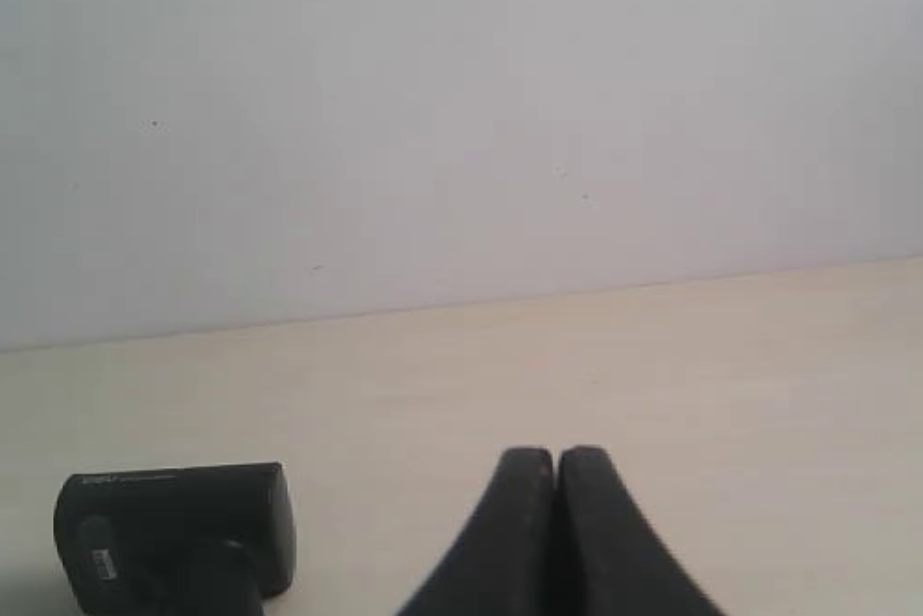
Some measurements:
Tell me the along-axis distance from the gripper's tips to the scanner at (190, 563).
7.4 in along the approach axis.
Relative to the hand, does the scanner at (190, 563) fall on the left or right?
I'd say left.
